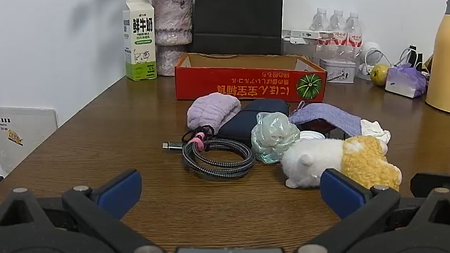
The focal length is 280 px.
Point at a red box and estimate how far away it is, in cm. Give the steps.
Position in the image: (249, 79)
Endpoints: (175, 76), (326, 79)
Apparent span = √((326 − 175)² + (79 − 76)²) = 151 px
True span ≈ 32.4 cm
Depth = focal length × true span ÷ apparent span = 280 × 32.4 ÷ 151 = 60.1 cm
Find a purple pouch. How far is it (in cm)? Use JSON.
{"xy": [211, 108], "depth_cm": 41.9}
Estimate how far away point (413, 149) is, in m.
0.381
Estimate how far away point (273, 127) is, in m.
0.340
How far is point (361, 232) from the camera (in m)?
0.066
